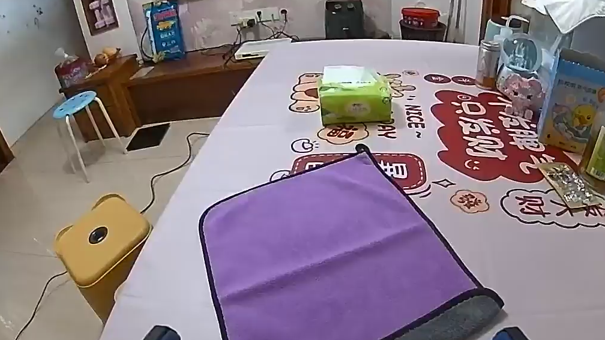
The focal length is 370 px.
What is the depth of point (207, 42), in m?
2.27
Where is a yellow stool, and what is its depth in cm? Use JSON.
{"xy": [101, 246], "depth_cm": 92.1}
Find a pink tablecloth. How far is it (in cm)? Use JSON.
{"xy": [545, 330], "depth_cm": 36.2}
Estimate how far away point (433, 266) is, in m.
0.43
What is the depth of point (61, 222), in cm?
169.9
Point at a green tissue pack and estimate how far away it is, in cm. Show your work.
Pixel: (356, 99)
Edges: (318, 96), (391, 92)
Size in the image = sqrt((391 - 318)^2 + (96 - 92)^2) = 73 px
Actual size ≈ 13.4 cm
Distance from the camera = focal length * actual size / size in the image = 370 * 13.4 / 73 = 67.9 cm
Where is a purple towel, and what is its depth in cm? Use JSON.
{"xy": [329, 264], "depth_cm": 44.8}
